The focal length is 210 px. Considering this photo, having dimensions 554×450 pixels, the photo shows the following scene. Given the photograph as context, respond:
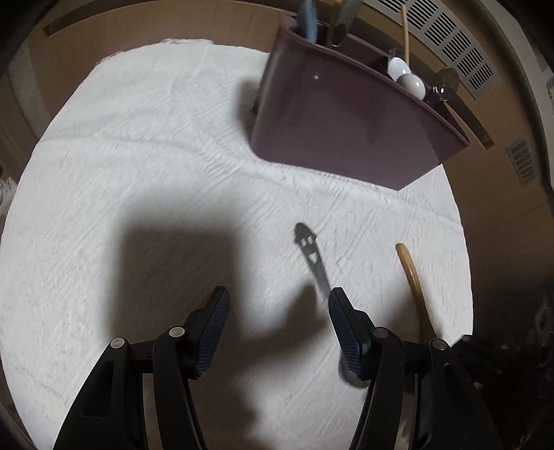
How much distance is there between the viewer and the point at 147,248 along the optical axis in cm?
11.8

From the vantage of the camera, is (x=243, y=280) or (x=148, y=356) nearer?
(x=148, y=356)

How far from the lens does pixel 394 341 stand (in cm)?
6.8

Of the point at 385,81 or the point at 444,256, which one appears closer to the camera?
the point at 385,81

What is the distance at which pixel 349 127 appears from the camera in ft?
0.413

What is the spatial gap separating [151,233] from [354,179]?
6.99 inches

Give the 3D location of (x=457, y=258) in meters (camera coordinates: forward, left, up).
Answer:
(0.222, -0.254, -0.036)

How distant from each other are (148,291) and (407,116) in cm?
20.2

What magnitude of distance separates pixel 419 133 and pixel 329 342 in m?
0.169

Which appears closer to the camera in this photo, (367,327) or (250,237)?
(367,327)

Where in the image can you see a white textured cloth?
(139, 145)

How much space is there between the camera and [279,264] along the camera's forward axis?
0.143m

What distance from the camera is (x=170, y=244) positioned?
124 millimetres

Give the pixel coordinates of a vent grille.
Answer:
(450, 38)

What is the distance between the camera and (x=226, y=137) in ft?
0.528

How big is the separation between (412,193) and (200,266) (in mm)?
243

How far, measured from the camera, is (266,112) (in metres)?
0.123

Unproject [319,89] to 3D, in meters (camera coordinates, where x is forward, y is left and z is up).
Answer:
(0.098, -0.023, 0.080)

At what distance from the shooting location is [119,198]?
11.9 centimetres
